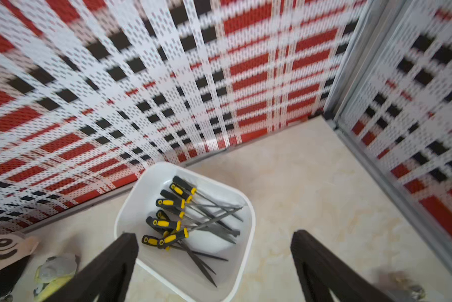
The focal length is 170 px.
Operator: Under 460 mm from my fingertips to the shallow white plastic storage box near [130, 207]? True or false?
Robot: true
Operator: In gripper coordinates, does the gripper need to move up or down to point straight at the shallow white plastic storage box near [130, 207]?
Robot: down
